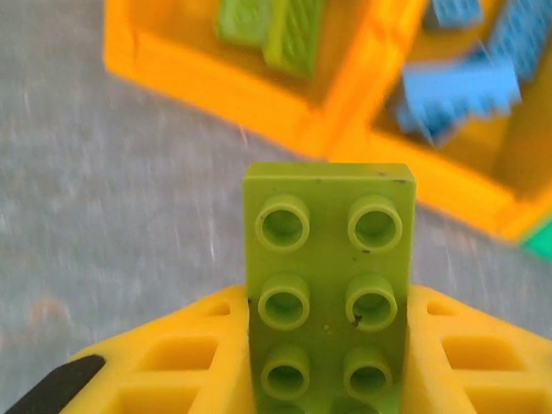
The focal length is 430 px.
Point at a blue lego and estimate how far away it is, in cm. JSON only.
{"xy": [522, 29], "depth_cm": 26.8}
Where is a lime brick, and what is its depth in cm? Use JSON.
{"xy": [328, 226], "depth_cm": 7.7}
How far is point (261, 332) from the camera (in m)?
0.080
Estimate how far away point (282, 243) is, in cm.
7.6
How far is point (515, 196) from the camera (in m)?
0.236
